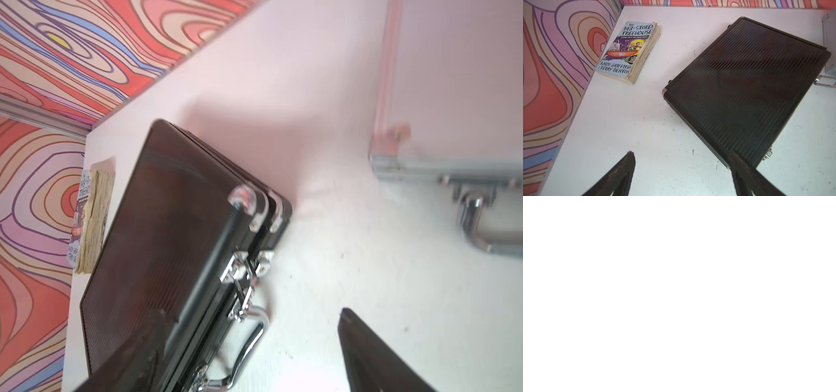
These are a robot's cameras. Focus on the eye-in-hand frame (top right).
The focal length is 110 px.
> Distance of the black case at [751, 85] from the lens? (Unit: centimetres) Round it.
About 22 cm
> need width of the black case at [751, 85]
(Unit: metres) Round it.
About 0.21 m
